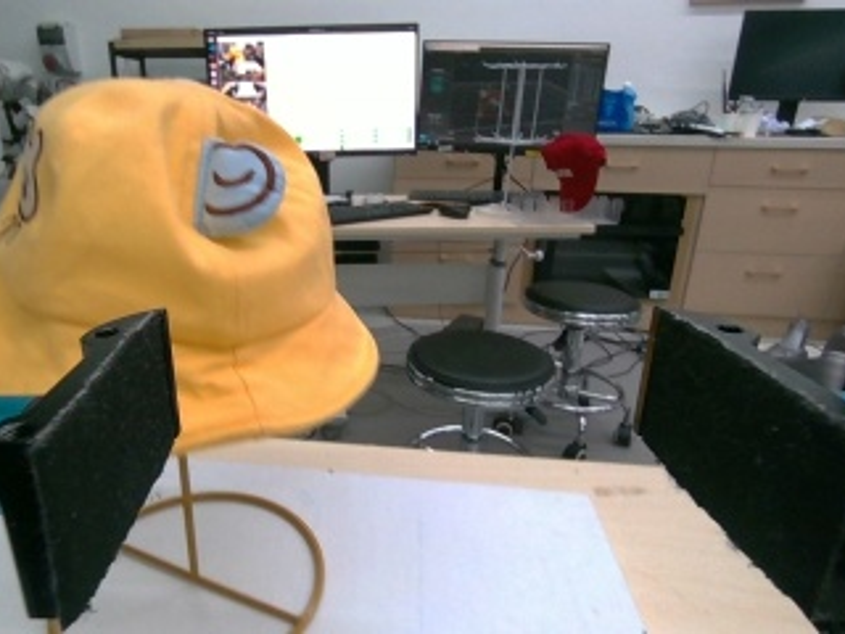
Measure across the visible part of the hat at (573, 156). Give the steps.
Physical size ~ 18.1 cm
Edges: (566, 133), (588, 198)
Size in pixels = sqrt((588 - 566)**2 + (198 - 133)**2) = 69 px
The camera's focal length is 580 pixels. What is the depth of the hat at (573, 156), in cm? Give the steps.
Distance from the camera = focal length * physical size / size in pixels = 580 * 18.1 / 69 = 152.1 cm
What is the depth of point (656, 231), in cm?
251.6
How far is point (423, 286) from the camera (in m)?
1.981
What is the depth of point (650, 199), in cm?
250.9
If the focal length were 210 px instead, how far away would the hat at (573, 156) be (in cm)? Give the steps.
Distance from the camera = focal length * physical size / size in pixels = 210 * 18.1 / 69 = 55.1 cm
